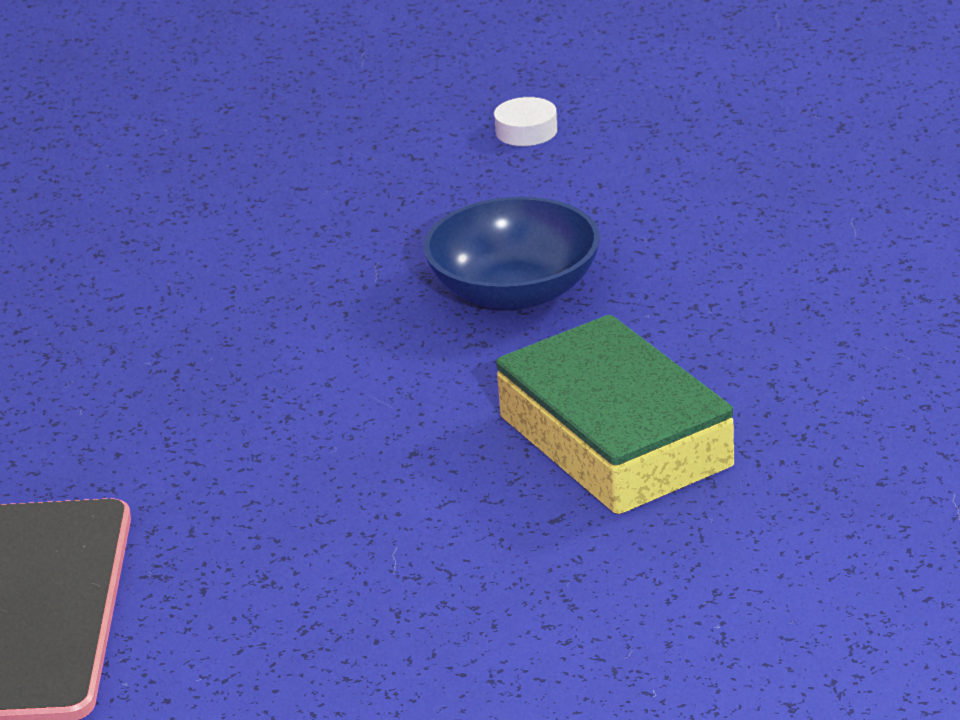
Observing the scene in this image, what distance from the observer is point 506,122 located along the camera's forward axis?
4.940ft

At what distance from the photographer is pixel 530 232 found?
4.596 ft

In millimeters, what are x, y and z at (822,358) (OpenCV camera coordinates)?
(167, -1, 1304)

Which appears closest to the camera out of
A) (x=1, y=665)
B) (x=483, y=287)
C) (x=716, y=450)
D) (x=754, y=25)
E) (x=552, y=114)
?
(x=1, y=665)

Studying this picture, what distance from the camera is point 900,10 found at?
63.71 inches

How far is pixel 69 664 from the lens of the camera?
1132mm

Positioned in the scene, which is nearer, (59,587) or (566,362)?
(59,587)

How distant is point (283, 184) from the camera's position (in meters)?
1.49

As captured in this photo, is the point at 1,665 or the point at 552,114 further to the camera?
the point at 552,114

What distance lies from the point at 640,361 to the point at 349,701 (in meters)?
0.24

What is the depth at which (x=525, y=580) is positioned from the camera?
3.846ft

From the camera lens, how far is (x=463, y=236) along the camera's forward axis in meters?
1.40

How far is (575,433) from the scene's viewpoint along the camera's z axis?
1213 millimetres

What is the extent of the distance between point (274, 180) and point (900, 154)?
13.62 inches

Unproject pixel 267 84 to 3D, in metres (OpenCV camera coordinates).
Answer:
(-0.126, -0.164, 1.595)

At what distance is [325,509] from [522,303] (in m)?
0.17

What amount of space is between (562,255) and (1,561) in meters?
0.35
